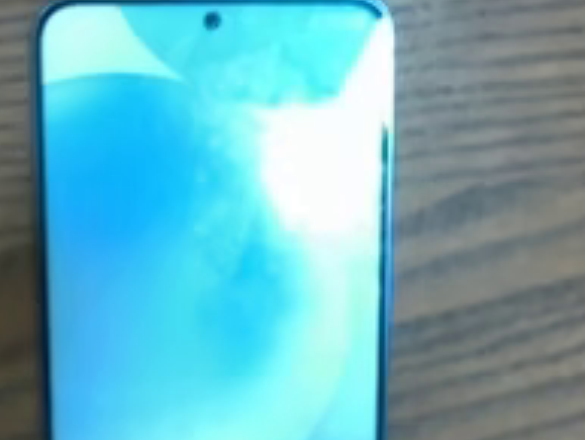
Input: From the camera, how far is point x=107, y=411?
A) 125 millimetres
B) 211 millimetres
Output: B) 211 millimetres
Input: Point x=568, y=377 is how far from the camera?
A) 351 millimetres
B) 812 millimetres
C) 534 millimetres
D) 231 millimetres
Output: D) 231 millimetres
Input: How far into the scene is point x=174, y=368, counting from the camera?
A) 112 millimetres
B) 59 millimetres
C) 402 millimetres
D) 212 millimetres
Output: D) 212 millimetres
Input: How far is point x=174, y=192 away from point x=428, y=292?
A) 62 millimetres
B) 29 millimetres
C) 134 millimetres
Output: A) 62 millimetres
